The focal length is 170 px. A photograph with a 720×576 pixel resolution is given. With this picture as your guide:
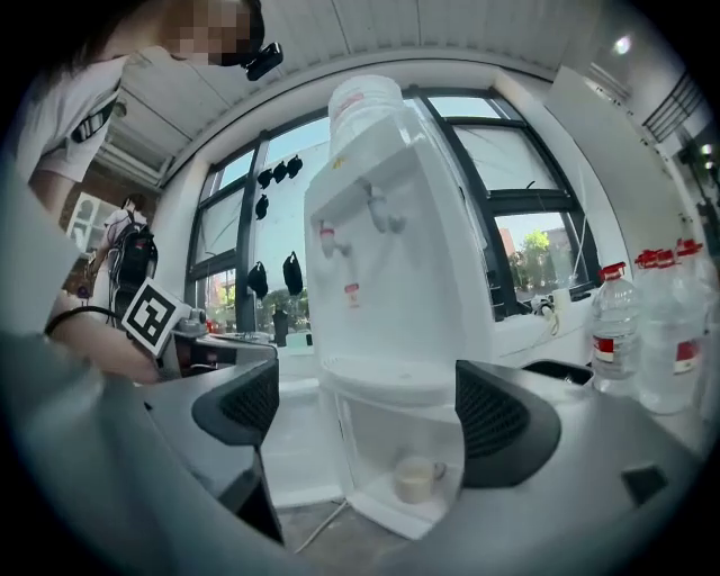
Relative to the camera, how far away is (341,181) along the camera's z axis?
27.9cm

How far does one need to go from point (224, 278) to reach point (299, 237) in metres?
0.865

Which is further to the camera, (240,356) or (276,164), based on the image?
(276,164)

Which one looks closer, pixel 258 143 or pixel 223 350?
pixel 223 350

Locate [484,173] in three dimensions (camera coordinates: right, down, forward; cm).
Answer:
(88.7, -78.7, 93.4)

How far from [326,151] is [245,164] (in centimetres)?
113.8

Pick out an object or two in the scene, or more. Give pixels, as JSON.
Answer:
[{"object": "pale cup", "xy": [419, 478]}]

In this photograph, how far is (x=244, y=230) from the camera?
1.260 m

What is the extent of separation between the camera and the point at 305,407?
30.6 cm

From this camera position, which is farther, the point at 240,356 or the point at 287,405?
the point at 287,405

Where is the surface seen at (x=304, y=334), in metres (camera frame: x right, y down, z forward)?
(-0.308, 0.281, 0.890)

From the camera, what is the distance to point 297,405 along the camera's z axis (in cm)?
30.2

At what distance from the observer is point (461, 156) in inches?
37.19

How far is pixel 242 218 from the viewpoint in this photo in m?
1.290

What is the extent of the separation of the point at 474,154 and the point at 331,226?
1.427 meters

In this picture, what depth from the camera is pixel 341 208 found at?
0.298 meters

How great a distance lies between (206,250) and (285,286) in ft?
3.950

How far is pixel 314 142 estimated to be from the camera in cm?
136.8
